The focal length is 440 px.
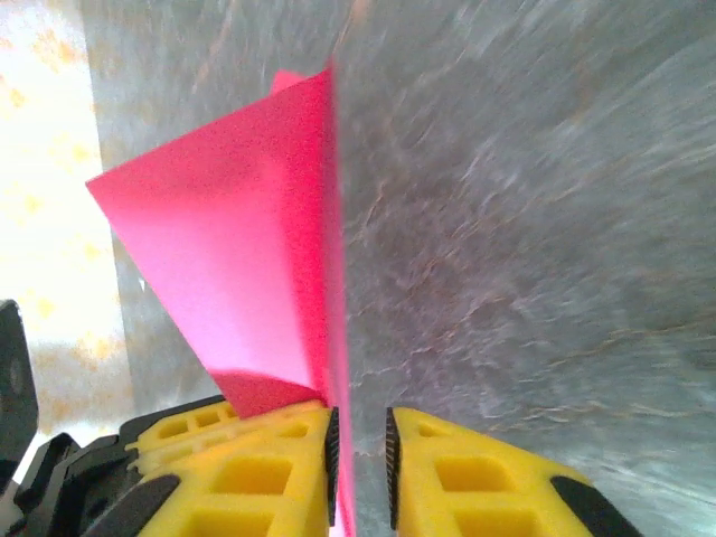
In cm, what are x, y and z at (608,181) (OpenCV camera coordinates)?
(6.1, -2.1, 10.8)

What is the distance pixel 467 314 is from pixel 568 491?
0.087 metres

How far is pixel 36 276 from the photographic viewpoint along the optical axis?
1.917ft

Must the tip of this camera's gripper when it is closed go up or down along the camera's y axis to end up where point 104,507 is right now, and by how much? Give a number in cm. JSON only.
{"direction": "down", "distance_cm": 3.5}

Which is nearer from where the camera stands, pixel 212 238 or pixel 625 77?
pixel 625 77

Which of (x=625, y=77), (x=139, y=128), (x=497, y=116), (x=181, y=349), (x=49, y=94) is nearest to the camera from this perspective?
(x=625, y=77)

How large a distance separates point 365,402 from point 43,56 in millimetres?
696

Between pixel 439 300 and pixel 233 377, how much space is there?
7.6cm

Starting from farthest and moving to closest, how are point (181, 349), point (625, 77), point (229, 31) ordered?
point (181, 349) → point (229, 31) → point (625, 77)

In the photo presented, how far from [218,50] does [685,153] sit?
0.260 meters

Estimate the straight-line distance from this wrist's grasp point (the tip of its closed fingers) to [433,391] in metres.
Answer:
0.074

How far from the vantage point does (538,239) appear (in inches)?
4.87

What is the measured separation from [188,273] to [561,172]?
11.3cm

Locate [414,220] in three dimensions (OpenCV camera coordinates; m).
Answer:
(0.019, -0.016, 0.160)

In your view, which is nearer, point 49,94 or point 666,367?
point 666,367

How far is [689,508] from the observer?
10.3 cm

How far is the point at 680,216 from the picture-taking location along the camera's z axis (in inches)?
3.83

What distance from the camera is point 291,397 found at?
0.510ft

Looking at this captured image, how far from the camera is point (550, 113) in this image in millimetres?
117

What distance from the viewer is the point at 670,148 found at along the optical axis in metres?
0.097

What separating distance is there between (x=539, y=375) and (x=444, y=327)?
37 millimetres

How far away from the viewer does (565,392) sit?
0.123 m

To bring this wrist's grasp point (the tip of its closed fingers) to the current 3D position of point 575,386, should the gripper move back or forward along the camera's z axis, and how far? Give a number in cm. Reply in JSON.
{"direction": "forward", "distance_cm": 2.7}

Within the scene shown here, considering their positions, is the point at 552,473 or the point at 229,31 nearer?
the point at 552,473

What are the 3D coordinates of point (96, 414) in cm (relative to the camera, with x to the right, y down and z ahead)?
(-38.1, 21.5, 62.2)

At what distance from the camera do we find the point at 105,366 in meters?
0.631

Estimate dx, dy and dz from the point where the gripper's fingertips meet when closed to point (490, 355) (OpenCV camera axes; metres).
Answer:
(0.041, -0.006, 0.047)
